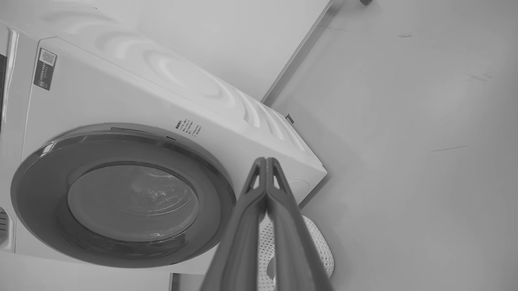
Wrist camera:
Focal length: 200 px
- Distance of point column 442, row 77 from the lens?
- 15.9 inches
